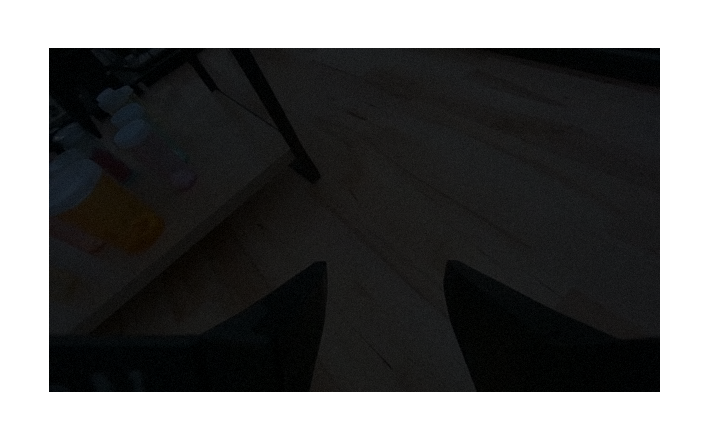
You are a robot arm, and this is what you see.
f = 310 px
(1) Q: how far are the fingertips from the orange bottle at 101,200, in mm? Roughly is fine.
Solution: 214
